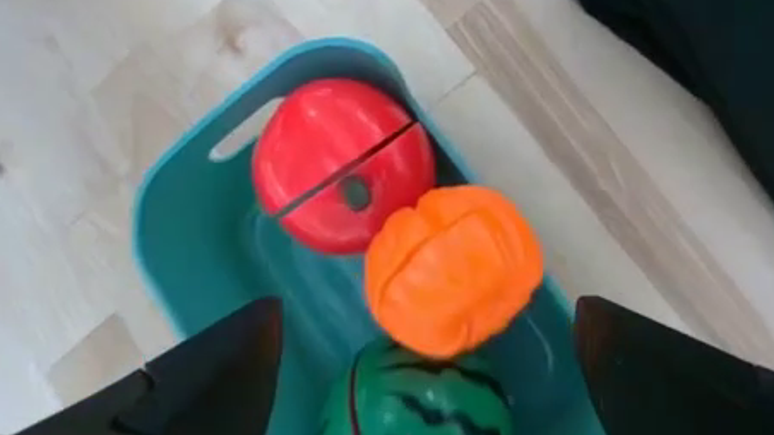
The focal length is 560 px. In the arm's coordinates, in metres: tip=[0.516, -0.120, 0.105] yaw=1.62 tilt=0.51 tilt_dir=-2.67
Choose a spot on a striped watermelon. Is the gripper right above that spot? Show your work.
Striped watermelon: pixel (418, 429)
Where the gripper would land: (453, 316)
Gap right in the picture ≈ -0.012 m
Gap up in the picture ≈ -0.032 m
Picture right, in the arm's axes = (cos(yaw), sin(yaw)) = (cos(1.62), sin(1.62)) = (-0.049, 0.999)
Picture up, in the arm's axes = (-sin(yaw), cos(yaw)) = (-0.999, -0.049)
Move = gap right × picture right + gap up × picture up = -0.012 × (-0.049, 0.999) + (-0.032) × (-0.999, -0.049) = (0.033, -0.010) m
Target = tip + move = (0.516, -0.120) + (0.033, -0.010) = (0.549, -0.130) m
Length of the move = √(0.033² + (-0.010)²) = 0.034 m
Lined up (within 0.02 m)? 0.034 ≥ 0.02, so no
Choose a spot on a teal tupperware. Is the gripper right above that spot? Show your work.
Teal tupperware: pixel (182, 233)
Where the gripper would land: (453, 316)
Gap right in the picture ≈ -0.094 m
Gap up in the picture ≈ 0.027 m
Picture right, in the arm's axes = (cos(yaw), sin(yaw)) = (cos(1.62), sin(1.62)) = (-0.049, 0.999)
Picture up, in the arm's axes = (-sin(yaw), cos(yaw)) = (-0.999, -0.049)
Move = gap right × picture right + gap up × picture up = -0.094 × (-0.049, 0.999) + 0.027 × (-0.999, -0.049) = (-0.022, -0.095) m
Target = tip + move = (0.516, -0.120) + (-0.022, -0.095) = (0.494, -0.215) m
Length of the move = √((-0.022)² + (-0.095)²) = 0.098 m
Lined up (within 0.02 m)? 0.098 ≥ 0.02, so no
